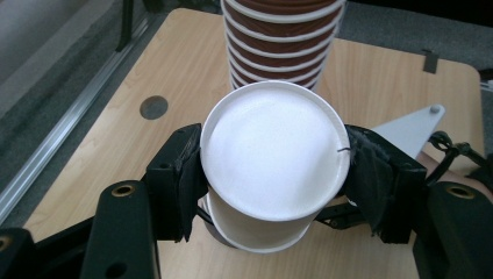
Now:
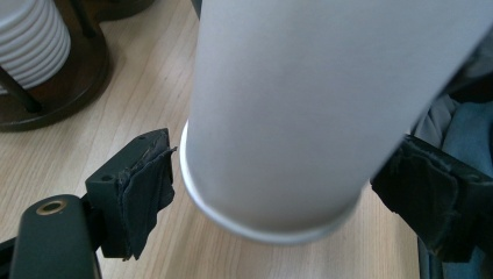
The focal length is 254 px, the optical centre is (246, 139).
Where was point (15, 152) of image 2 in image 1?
[246, 259]
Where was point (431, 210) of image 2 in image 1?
on the gripper
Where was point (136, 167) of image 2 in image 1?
on the gripper
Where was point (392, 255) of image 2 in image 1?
out of view
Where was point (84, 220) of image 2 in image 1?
on the gripper
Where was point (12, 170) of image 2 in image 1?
[246, 268]
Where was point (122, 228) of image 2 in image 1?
on the gripper
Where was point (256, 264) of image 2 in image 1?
out of view
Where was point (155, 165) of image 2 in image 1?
on the gripper
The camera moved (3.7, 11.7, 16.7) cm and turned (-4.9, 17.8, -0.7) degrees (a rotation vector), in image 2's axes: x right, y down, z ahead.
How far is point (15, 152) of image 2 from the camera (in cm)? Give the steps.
Same point in image 1: (246, 259)
Lens distortion: small
With the camera's turn undone = (246, 259) rotated by (4.9, -17.8, 0.7) degrees = (165, 238)
Parallax in x = 165 − 15 = 150 px
Pixels from centre = 165 − 246 = -81 px
Depth = (focal length × move right − pixels from centre × move ahead) ÷ parallax = (254 × 3.7 − (-81) × 16.7) ÷ 150 = (939.8 − (-1352.7)) ÷ 150 = 2292.5 ÷ 150 = 15.3 cm
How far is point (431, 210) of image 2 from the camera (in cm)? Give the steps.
Same point in image 1: it moves with the camera, so can't triangulate
Depth ≈ 6.6 cm
